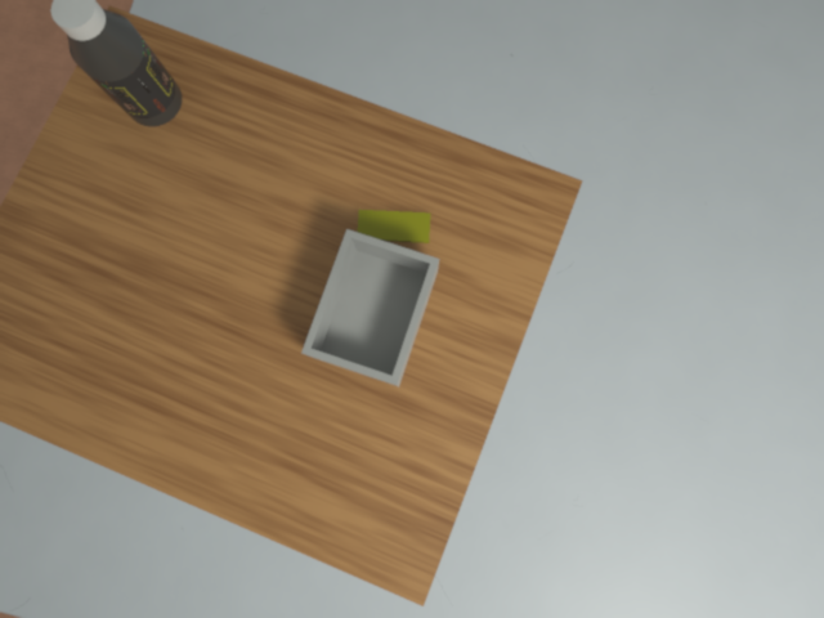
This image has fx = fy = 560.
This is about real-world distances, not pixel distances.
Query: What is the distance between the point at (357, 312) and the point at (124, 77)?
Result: 25.0 cm.
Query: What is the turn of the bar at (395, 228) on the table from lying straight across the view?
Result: 3°.
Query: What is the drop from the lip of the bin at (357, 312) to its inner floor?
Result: 3.6 cm.
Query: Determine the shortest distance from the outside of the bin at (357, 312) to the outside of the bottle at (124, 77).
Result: 19.8 cm.
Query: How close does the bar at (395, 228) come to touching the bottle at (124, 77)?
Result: 18.6 cm.
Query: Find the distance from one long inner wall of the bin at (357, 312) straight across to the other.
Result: 6.4 cm.
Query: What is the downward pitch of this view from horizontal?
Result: 81°.
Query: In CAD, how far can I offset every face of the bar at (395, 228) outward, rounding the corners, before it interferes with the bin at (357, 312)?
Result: 0.5 cm.
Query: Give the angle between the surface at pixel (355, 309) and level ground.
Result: 0°.
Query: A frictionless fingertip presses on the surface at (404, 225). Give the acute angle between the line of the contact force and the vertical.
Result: 0°.
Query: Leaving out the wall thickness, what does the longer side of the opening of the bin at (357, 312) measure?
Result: 9.0 cm.
